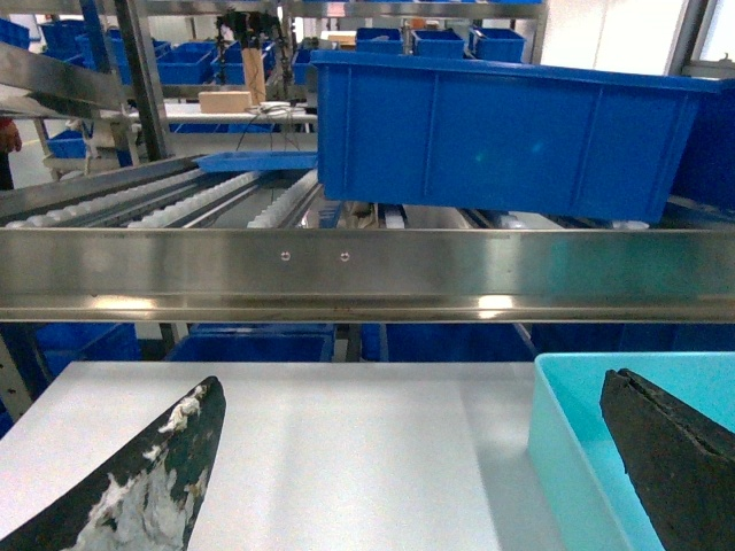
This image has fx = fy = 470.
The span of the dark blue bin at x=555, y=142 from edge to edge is 6.7 in.
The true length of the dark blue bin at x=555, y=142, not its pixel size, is 17.5 in.
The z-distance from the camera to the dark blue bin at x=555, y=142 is 22.0 in.
